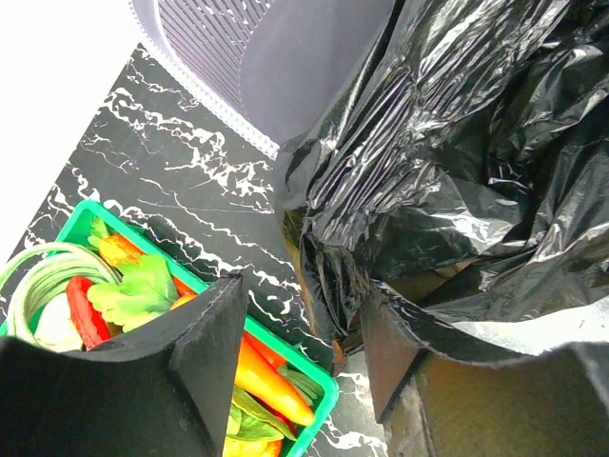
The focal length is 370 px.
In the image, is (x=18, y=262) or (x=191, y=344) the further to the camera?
(x=18, y=262)

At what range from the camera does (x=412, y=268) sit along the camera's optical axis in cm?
11.7

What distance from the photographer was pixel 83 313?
1.341ft

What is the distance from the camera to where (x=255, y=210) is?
17.77 inches

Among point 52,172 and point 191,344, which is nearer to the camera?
point 191,344

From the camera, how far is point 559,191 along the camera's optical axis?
0.106 meters

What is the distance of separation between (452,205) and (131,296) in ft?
1.226

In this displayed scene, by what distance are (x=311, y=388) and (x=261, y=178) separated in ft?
0.809

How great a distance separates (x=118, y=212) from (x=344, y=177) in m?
0.473

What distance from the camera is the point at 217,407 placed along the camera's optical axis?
98 mm

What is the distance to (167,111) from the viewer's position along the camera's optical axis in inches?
20.05

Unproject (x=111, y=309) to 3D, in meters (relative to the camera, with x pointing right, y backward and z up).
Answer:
(-0.203, -0.385, -0.081)

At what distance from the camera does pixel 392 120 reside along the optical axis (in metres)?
0.111

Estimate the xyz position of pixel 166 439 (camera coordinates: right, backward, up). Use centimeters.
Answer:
(-2.6, -6.8, -3.8)

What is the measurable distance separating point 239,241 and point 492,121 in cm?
36.1

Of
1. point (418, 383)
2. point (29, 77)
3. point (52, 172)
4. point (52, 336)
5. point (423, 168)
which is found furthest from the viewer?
point (52, 172)

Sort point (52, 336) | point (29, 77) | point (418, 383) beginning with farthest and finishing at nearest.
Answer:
point (29, 77) → point (52, 336) → point (418, 383)

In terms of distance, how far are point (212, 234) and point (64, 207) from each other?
24.4 cm

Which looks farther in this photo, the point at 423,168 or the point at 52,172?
the point at 52,172

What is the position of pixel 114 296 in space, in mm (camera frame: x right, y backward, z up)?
(-203, -392, -69)

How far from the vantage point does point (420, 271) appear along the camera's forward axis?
118 mm

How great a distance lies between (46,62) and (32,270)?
259mm

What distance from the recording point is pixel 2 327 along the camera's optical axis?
43.9 centimetres
